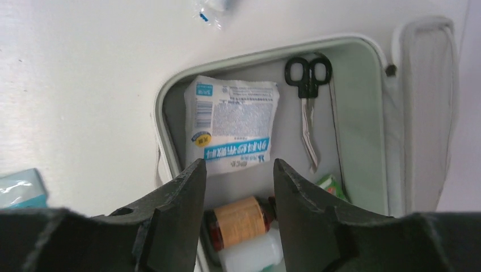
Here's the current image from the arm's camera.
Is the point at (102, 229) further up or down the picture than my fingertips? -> Down.
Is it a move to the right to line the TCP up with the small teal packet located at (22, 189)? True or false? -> False.
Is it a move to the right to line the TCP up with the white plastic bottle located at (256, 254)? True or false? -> True.
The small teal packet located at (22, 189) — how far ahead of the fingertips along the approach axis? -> 2.4cm.
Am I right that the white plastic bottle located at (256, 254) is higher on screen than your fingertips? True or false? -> False.
